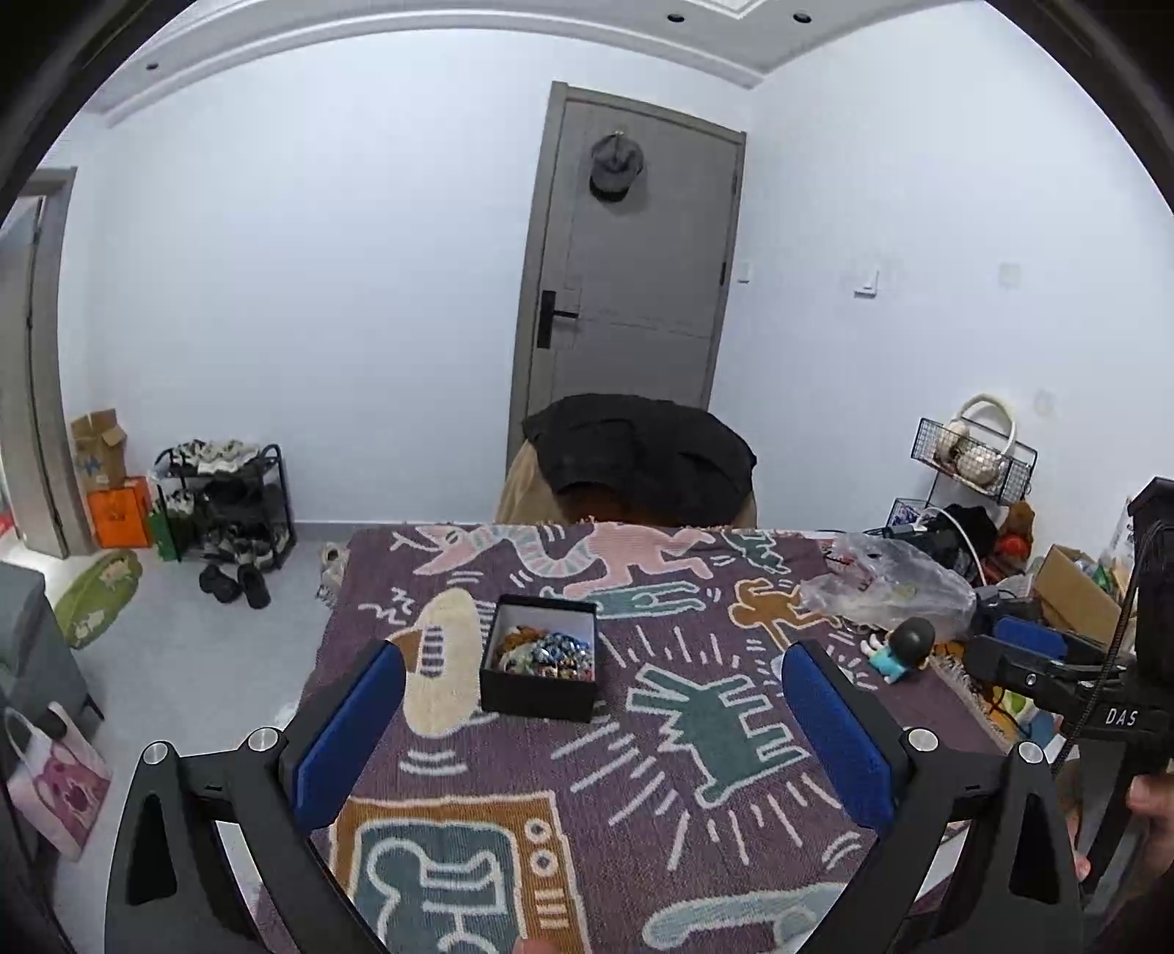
Q: In this wrist-camera image, is the black box at (x=511, y=693) farther from the camera than the black garment at (x=666, y=459) or closer to it? Return JSON.
A: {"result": "closer"}
Q: Relative to where the black box at (x=511, y=693) is in the frame, is the black garment at (x=666, y=459) up or down? Return JSON.
A: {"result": "up"}
